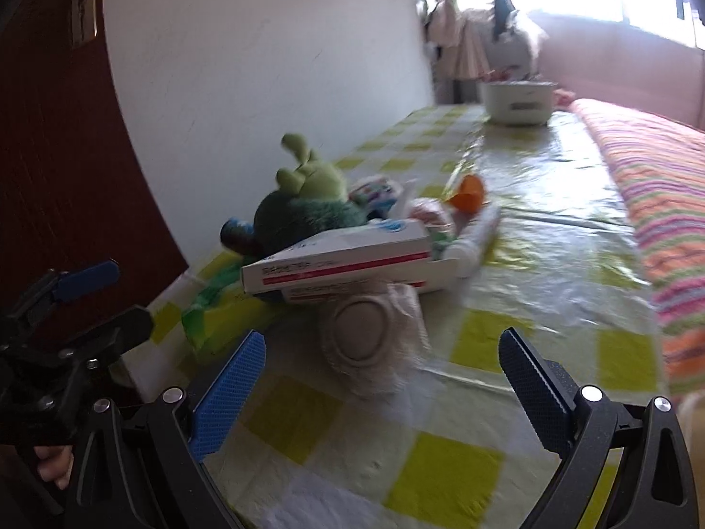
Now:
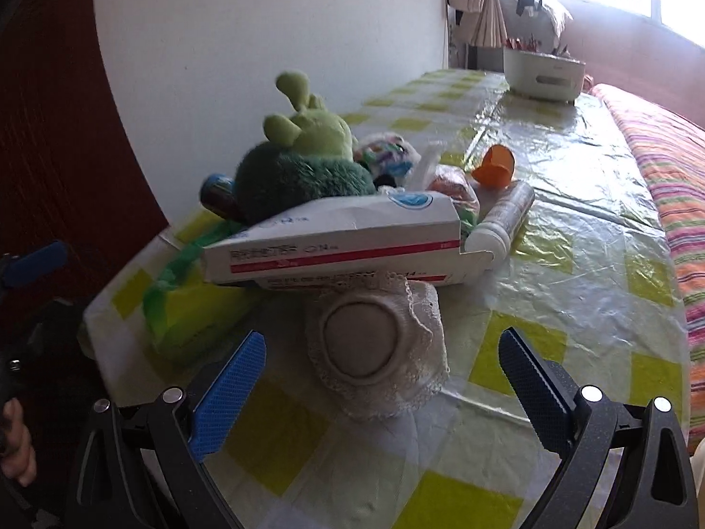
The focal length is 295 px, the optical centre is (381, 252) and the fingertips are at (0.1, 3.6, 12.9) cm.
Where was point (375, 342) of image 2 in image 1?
[371, 330]
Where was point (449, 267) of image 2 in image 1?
[425, 274]
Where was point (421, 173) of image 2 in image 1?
[401, 206]
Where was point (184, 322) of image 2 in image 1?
[220, 333]
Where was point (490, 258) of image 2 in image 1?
[456, 263]
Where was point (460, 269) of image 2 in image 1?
[435, 276]
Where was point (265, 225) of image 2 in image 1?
[285, 251]
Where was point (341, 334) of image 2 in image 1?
[345, 328]
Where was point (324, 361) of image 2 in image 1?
[334, 352]
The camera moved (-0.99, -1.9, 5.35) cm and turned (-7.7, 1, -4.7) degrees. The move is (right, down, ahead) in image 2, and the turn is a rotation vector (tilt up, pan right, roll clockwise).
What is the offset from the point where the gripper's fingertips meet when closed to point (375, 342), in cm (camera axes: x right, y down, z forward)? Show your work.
In image 1: (371, 330)
Lens distortion: small
Corrected for the turn = (371, 330) rotated by (7.7, -1, 4.7) degrees = (362, 288)
Shift in y = 288 - 342 = -54 px
Pixels from centre = 288 - 252 = 36 px
Depth = (focal length × move down - pixels from centre × move ahead) / shift = (295 × (-1.9) - 36 × 5.35) / (-54) = (-560.5 - 192.6) / (-54) = -753.1 / (-54) = 13.9 cm
Right of the camera ≈ -0.3 cm
Down from the camera ≈ 4.4 cm
Offset = (right, down, depth) - fingertips = (-0.3, 4.4, 13.9) - (0.1, 3.6, 12.9) = (-0.4, 0.8, 1.0) cm
Would closing now pinch that exact spot? maybe
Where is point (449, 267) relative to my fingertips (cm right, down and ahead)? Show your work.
In image 1: (425, 274)
Lens distortion: small
Corrected for the turn = (425, 274) rotated by (7.7, -1, 4.7) degrees = (419, 238)
Shift in x = 419 - 449 = -30 px
Pixels from centre = 419 - 381 = 38 px
Depth = (focal length × move right - pixels from centre × move ahead) / shift = (295 × (-0.99) - 38 × 5.35) / (-30) = (-292.05 - 203.3) / (-30) = -495.35 / (-30) = 16.5 cm
Right of the camera = (x - centre x) × depth / focal length = (449 - 381) × 16.5 / 295 = 3.8 cm
Down from the camera = (y - centre y) × depth / focal length = (267 - 252) × 16.5 / 295 = 0.8 cm
Offset = (right, down, depth) - fingertips = (3.8, 0.8, 16.5) - (0.1, 3.6, 12.9) = (3.7, -2.8, 3.6) cm
Would closing now pinch that exact spot? no
